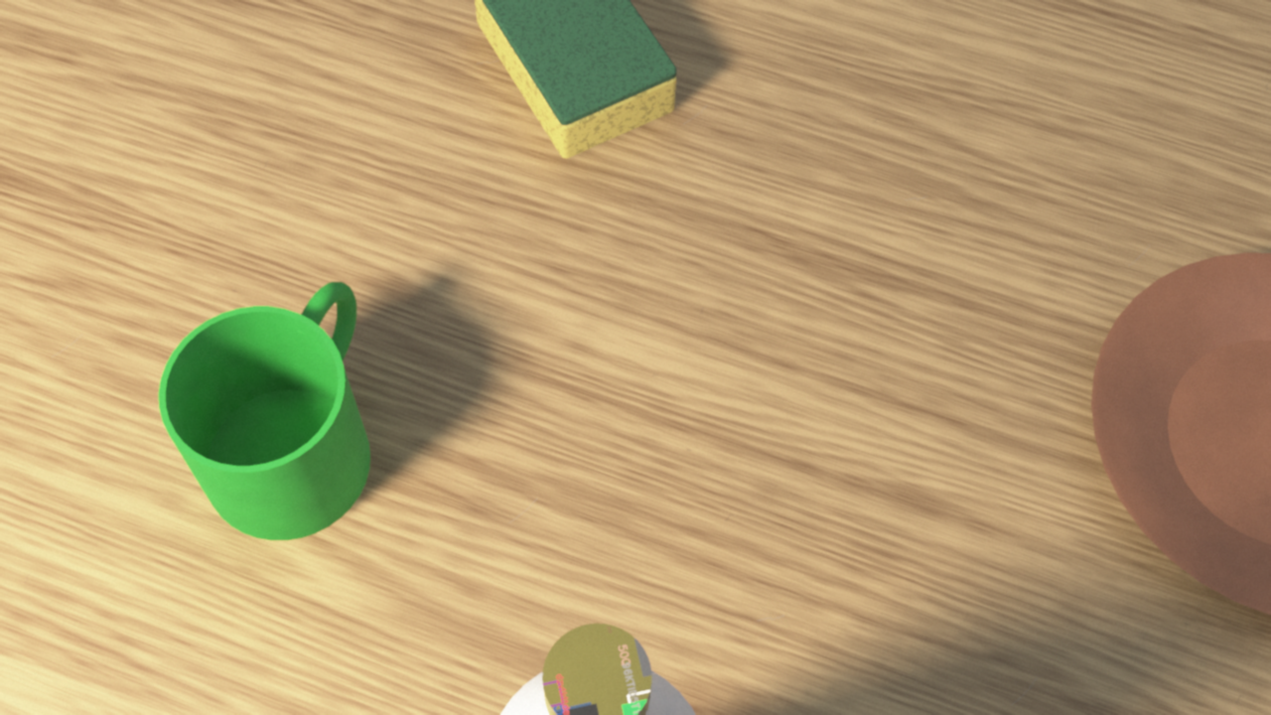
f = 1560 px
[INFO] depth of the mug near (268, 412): 78 centimeters
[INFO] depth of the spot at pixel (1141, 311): 80 centimeters
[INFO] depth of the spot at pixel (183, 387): 72 centimeters
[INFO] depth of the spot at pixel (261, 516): 73 centimeters
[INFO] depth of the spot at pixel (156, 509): 76 centimeters
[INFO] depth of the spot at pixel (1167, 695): 73 centimeters
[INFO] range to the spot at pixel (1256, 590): 74 centimeters
